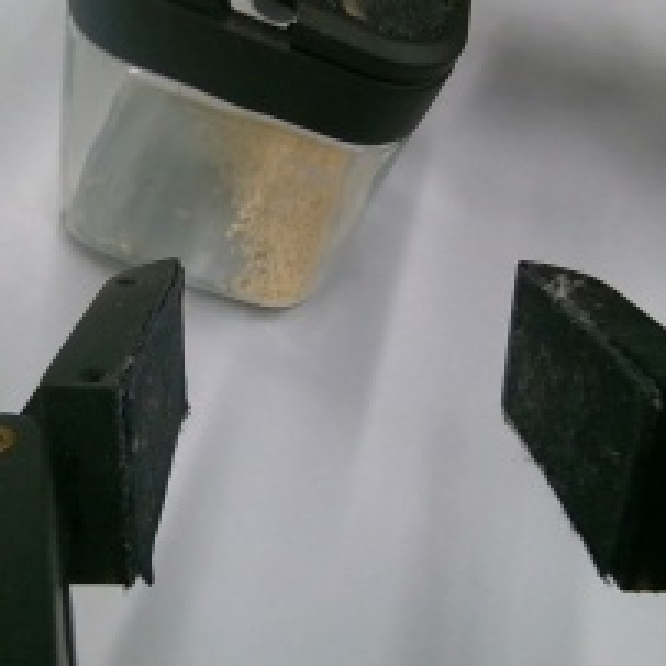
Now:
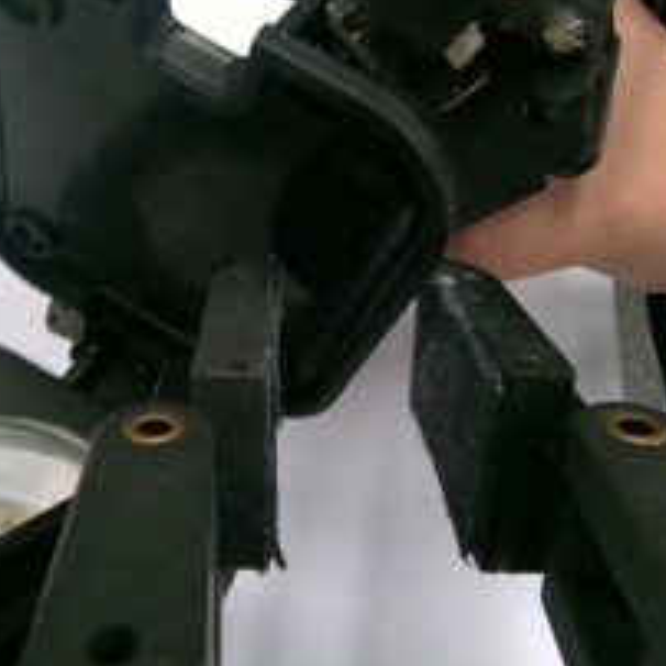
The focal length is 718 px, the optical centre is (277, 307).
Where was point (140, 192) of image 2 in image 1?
moved
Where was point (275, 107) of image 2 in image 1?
moved
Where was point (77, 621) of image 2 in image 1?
on the gripper
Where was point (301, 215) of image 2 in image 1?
moved
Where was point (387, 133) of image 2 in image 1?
moved
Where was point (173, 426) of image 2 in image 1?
on the gripper
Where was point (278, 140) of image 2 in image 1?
moved
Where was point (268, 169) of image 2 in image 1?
moved
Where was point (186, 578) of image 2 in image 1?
on the gripper
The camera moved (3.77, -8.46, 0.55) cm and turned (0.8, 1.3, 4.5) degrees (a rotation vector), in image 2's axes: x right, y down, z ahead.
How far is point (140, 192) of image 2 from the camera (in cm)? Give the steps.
Match in image 1: it moved, so can't triangulate
Estimated depth ~ 12.1 cm
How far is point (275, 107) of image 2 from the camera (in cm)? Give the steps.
Match in image 1: it moved, so can't triangulate
Estimated depth ~ 10.8 cm
